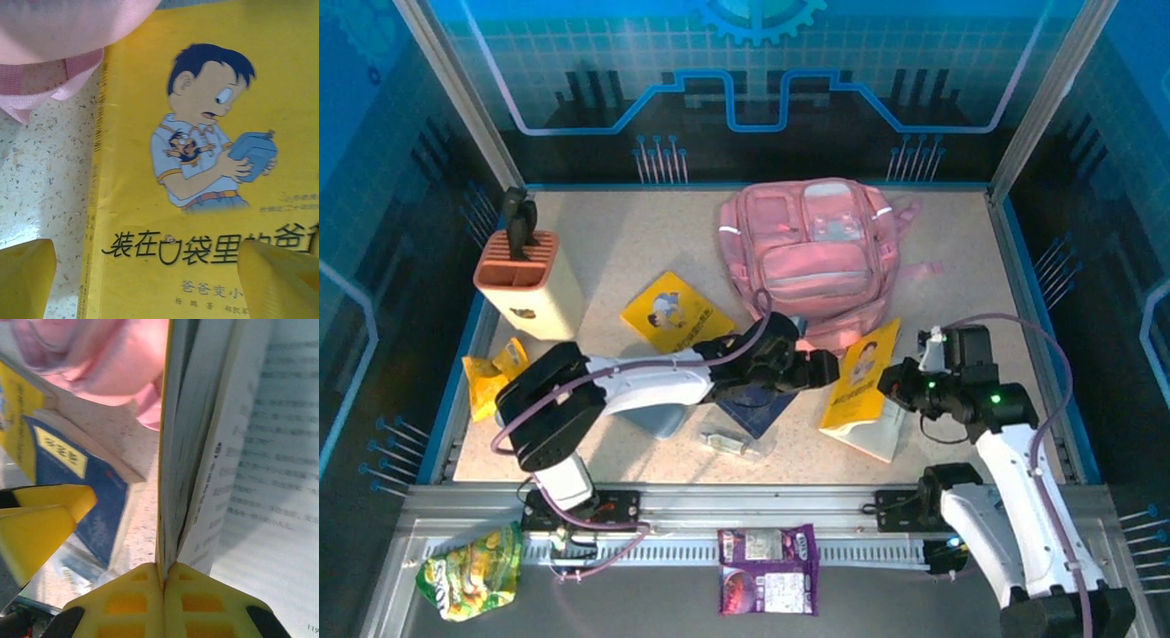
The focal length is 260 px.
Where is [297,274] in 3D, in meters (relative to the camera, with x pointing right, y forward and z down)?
(0.036, 0.070, 0.030)

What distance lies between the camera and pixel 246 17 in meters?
0.156

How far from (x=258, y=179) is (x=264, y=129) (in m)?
0.028

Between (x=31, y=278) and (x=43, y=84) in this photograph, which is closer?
(x=31, y=278)

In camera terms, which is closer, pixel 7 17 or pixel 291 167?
pixel 7 17

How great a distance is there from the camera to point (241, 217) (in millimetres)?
143

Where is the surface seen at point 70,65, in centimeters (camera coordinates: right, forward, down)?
(-5.4, 15.2, -5.7)

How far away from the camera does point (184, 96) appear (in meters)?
0.157

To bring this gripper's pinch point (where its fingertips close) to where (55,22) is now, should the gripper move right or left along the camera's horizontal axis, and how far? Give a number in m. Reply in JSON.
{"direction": "left", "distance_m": 0.036}

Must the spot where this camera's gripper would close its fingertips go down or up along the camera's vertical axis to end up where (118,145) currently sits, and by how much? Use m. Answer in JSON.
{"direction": "up", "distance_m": 0.043}

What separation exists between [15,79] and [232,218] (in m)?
0.138

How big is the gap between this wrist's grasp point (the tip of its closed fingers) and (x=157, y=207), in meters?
0.058

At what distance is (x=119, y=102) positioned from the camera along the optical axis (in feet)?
0.533

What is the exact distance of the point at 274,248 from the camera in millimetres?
84

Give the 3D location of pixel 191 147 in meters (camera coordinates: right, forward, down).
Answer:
(0.019, 0.153, -0.007)

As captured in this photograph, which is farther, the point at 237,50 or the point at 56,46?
the point at 237,50

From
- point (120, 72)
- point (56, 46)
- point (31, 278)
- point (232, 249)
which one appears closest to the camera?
point (31, 278)

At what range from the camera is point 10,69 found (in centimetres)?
12.8

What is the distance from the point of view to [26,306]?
0.232ft

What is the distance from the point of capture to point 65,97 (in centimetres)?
15.7

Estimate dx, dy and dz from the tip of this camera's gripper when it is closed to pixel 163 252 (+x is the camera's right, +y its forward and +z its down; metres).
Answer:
(0.007, 0.054, 0.018)

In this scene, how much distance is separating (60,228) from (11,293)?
10.9 cm

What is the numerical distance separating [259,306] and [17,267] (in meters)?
0.071

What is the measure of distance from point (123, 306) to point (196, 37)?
6.53 inches

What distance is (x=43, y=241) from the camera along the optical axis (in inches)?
3.28

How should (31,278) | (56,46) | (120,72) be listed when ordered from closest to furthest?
(31,278) → (56,46) → (120,72)

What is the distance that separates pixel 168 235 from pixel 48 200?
0.079 metres
